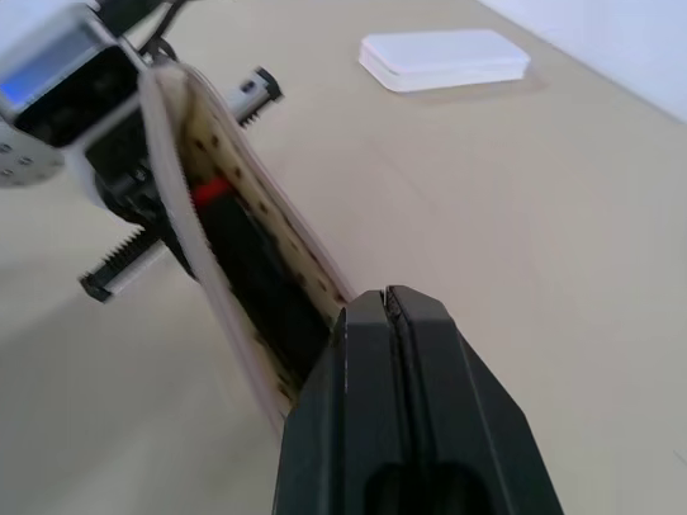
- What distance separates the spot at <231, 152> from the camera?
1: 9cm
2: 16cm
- 2: 16cm
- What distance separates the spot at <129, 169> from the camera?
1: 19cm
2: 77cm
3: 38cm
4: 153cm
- 1: 19cm
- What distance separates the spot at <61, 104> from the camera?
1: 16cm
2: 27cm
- 1: 16cm
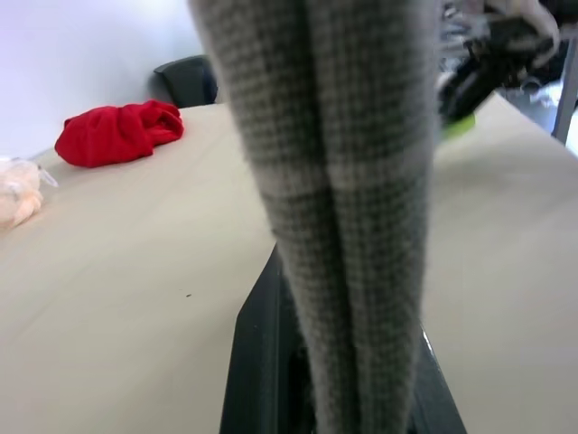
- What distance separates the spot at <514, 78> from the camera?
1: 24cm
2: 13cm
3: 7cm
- 1: 24cm
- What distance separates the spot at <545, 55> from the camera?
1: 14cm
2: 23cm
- 2: 23cm
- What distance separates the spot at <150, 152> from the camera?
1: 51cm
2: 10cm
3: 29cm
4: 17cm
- 1: 51cm
